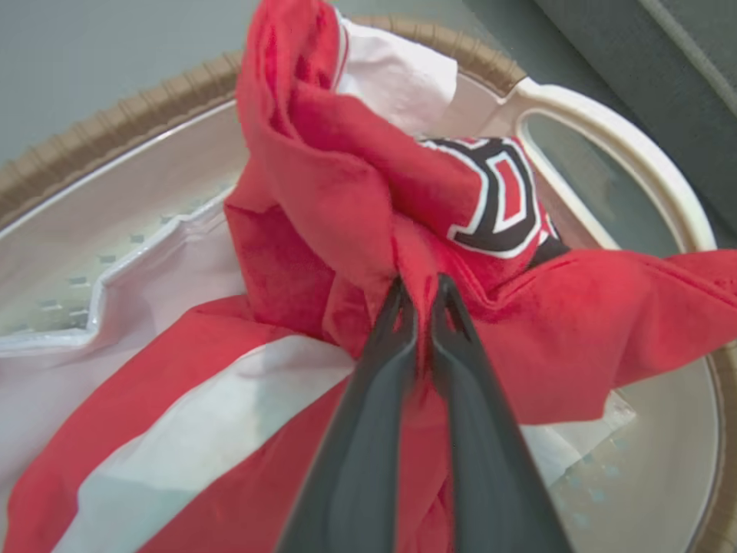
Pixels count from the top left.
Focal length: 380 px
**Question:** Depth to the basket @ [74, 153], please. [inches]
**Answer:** ~4 in

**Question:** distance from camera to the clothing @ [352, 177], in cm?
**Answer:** ~9 cm

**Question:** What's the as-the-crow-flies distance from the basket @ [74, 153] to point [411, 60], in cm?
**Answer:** ~11 cm

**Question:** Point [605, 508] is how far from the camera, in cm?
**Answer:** ~15 cm

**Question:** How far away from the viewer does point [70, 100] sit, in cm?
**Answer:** ~26 cm

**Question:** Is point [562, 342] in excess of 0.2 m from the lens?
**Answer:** No

